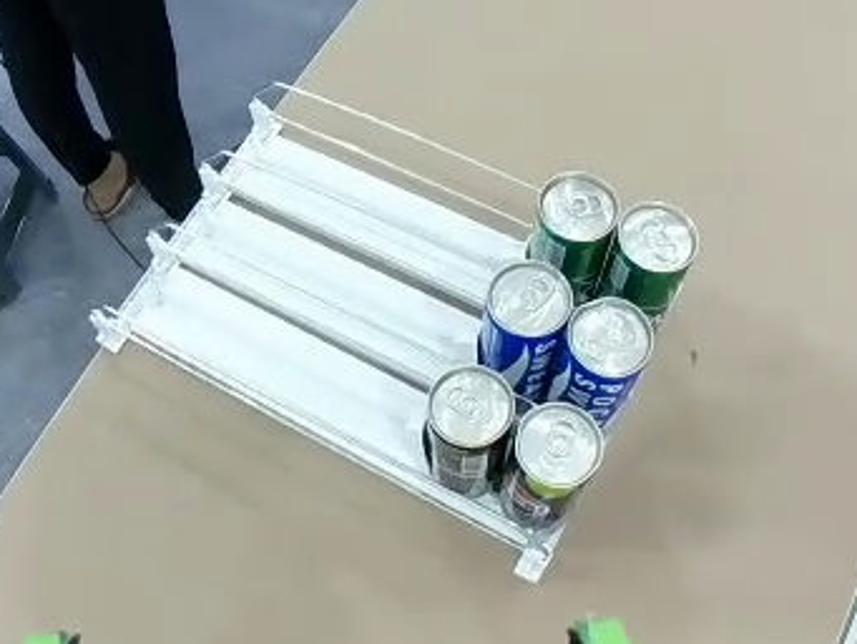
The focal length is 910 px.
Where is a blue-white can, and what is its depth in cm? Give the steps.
Position in the image: (529, 298)
Edges: (484, 318), (562, 338)
Span in pixels = sqrt((562 - 484)**2 + (338 - 318)**2) = 81 px
Real span ~ 4.8 cm
Distance from the camera = focal length * real span / span in pixels = 910 * 4.8 / 81 = 53.9 cm
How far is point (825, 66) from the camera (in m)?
0.747
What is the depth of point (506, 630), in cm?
58.7
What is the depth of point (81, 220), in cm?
183.3
